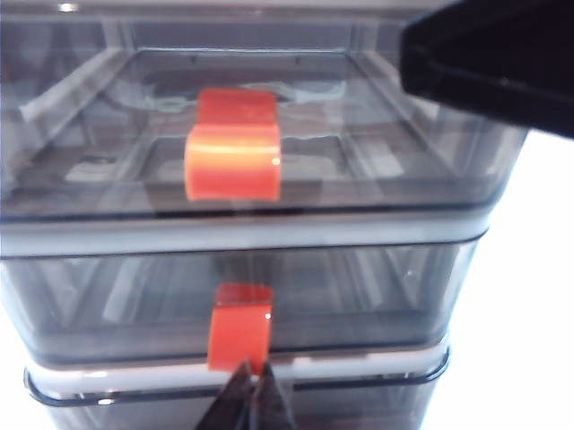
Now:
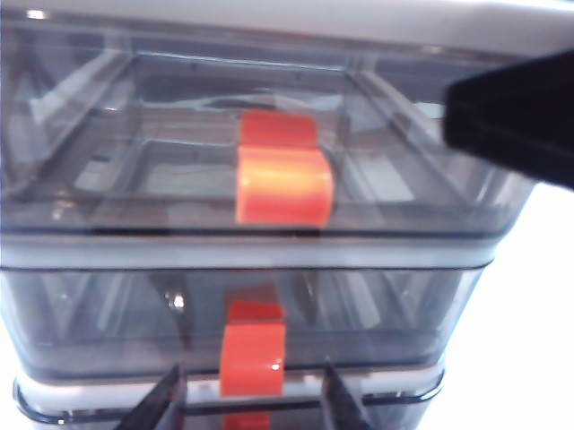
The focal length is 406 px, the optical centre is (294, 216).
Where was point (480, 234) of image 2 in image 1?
[466, 204]
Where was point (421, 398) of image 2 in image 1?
[428, 378]
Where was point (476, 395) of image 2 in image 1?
[493, 376]
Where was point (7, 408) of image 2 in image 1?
[27, 397]
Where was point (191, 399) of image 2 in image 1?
[189, 381]
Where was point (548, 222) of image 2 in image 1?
out of view
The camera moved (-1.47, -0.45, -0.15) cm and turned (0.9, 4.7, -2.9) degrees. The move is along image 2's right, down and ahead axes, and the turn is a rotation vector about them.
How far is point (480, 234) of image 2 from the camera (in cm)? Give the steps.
In image 1: (466, 204)
Lens distortion: small
With the camera's turn undone = (466, 204) rotated by (-0.9, -4.7, 2.9) degrees = (428, 218)
Shift in x = 428 - 480 = -52 px
Pixels from centre = 428 - 294 = 134 px
Depth = (focal length · move right - pixels from centre · move ahead) / shift = (406 · (-1.47) - 134 · (-0.15)) / (-52) = (-596.82 - (-20.1)) / (-52) = -576.72 / (-52) = 11.1 cm
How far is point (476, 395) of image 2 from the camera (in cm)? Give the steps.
In image 1: (493, 376)
Lens distortion: small
With the camera's turn undone = (493, 376) rotated by (-0.9, -4.7, 2.9) degrees = (446, 386)
Shift in x = 446 - 476 = -30 px
Pixels from centre = 446 - 294 = 152 px
Depth = (focal length · move right - pixels from centre · move ahead) / shift = (406 · (-1.47) - 152 · (-0.15)) / (-30) = (-596.82 - (-22.8)) / (-30) = -574.02 / (-30) = 19.1 cm
